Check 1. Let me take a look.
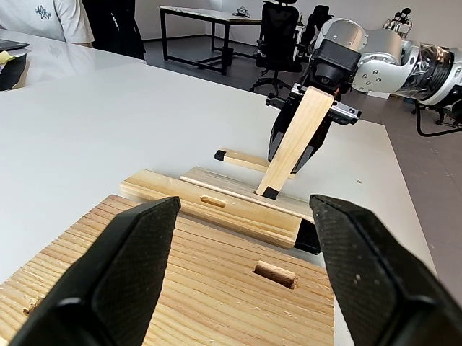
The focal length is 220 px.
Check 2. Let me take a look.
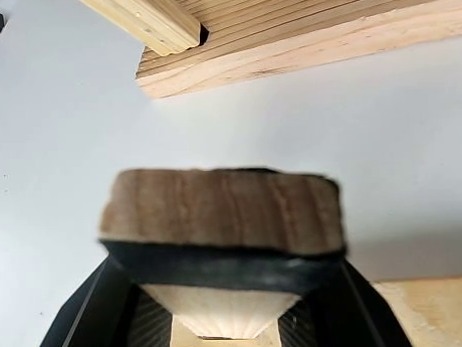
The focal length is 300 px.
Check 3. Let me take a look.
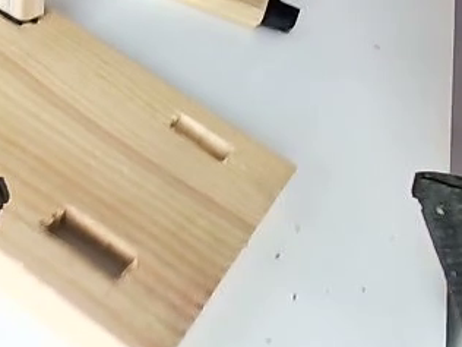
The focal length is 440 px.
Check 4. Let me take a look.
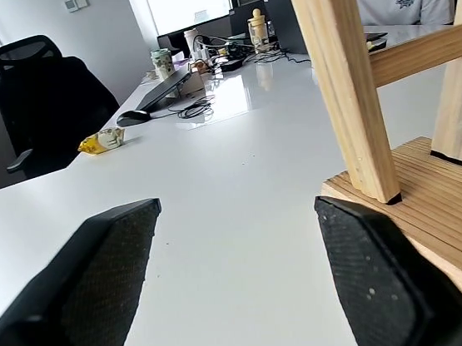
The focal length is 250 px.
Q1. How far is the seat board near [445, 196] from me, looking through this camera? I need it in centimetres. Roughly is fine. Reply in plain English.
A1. The camera is 20 cm from the seat board near [445, 196].

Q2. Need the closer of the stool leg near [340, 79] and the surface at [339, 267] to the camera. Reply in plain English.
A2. The surface at [339, 267], I think.

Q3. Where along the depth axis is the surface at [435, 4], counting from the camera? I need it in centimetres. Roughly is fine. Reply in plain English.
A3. 95 cm.

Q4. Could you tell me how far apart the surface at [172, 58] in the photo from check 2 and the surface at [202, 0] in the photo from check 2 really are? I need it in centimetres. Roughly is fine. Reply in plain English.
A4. 6 cm or so.

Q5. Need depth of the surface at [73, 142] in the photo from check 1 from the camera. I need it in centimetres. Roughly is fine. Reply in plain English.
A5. Around 34 cm.

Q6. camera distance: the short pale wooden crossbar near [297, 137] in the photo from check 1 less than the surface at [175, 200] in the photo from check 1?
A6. no

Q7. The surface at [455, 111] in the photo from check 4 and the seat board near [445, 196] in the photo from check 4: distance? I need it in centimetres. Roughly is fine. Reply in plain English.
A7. approx 7 cm

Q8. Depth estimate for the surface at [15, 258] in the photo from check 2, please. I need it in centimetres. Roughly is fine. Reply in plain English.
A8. Looks like 27 cm.

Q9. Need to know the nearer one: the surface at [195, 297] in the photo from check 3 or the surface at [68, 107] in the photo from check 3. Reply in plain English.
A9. Closer: the surface at [195, 297] in the photo from check 3

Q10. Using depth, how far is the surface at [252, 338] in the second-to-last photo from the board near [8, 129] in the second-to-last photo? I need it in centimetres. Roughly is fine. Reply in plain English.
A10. They're about 15 cm apart.

